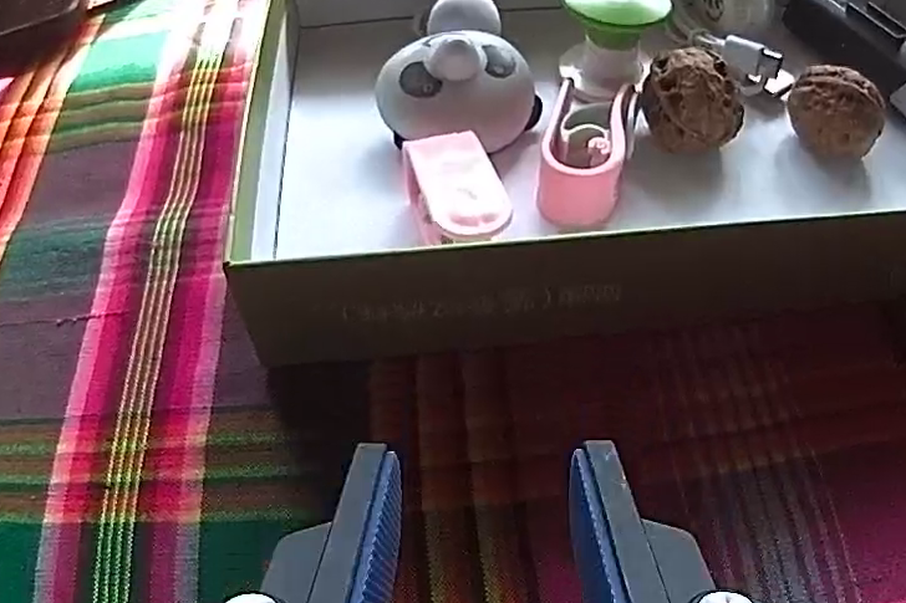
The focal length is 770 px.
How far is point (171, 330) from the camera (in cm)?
17.8
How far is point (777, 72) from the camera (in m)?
0.219
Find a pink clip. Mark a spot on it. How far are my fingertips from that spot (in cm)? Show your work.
Where the fingertips would meet: at (480, 470), depth ≈ 13.1 cm
Pink clip: at (457, 197), depth ≈ 16.8 cm
Forward = object depth - fingertip depth = 16.8 - 13.1 = 3.7 cm
Right of the fingertips ≈ -0.5 cm
Down from the fingertips ≈ -5.1 cm
Straight-line distance = √(forward² + right² + down²) = √(3.7² + (-0.5)² + (-5.1)²) = 6.3 cm
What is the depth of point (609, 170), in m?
0.185
